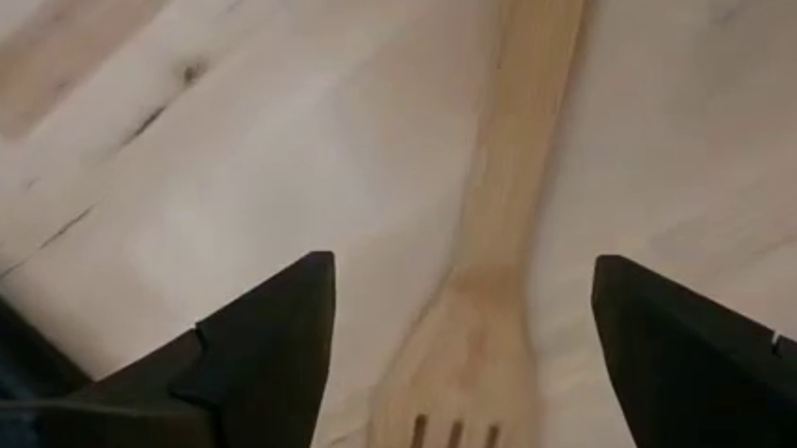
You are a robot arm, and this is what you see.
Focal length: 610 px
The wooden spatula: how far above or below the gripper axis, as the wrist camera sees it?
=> Down 0.104 meters
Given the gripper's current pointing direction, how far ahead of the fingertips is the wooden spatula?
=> 0.085 meters
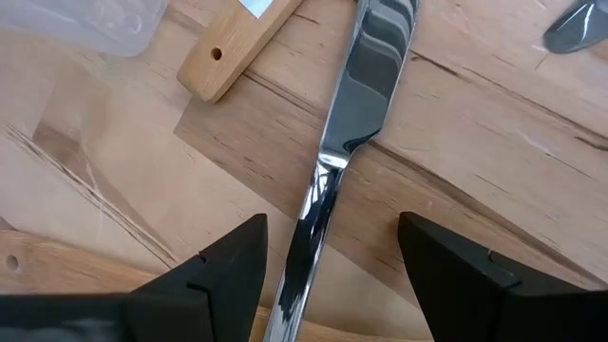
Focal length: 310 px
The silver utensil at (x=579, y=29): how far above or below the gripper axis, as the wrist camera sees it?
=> Up 0.063 meters
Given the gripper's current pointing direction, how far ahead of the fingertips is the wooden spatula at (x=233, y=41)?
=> 0.023 meters
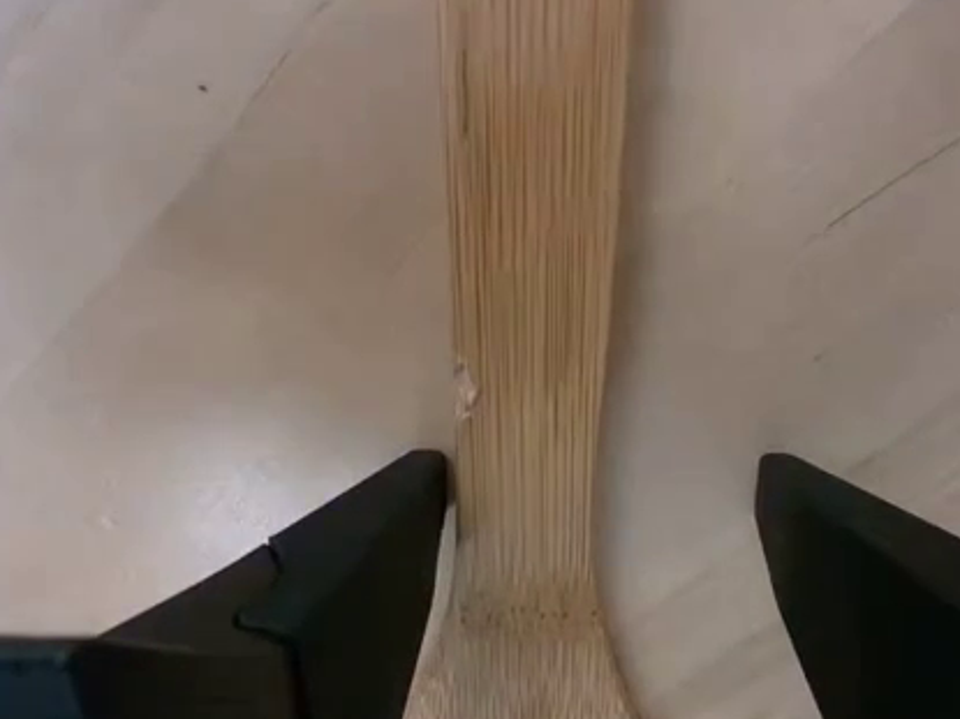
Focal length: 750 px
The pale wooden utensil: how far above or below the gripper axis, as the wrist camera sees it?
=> Down 0.036 meters
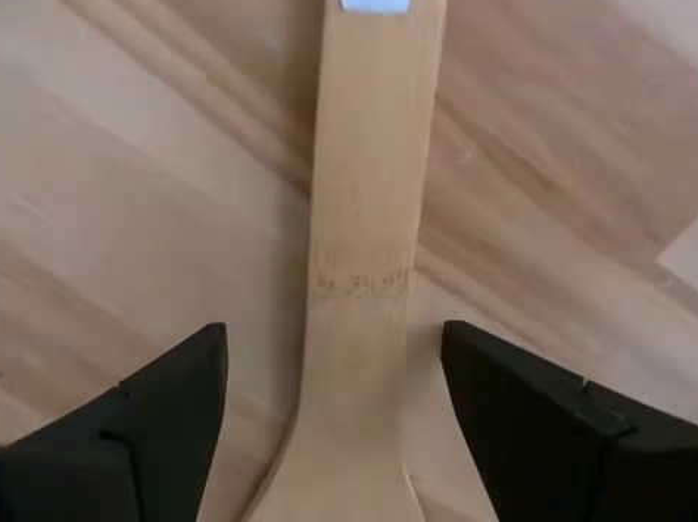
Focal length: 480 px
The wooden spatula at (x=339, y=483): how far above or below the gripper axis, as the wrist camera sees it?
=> Down 0.039 meters
